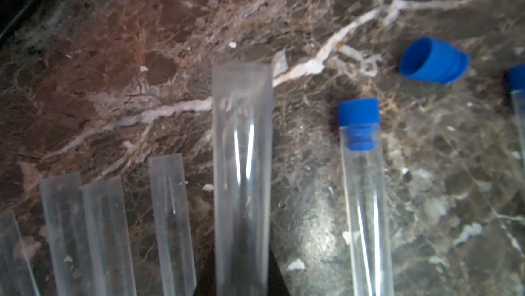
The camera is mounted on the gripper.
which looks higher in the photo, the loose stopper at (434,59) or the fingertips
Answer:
the loose stopper at (434,59)
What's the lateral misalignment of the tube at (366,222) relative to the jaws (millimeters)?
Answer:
right 61
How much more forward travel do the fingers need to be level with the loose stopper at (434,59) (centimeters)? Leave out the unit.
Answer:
2.2
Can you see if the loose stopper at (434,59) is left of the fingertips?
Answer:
no
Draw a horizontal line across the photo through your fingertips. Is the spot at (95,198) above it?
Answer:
yes
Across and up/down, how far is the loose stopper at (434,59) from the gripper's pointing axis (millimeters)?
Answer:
right 80, up 76
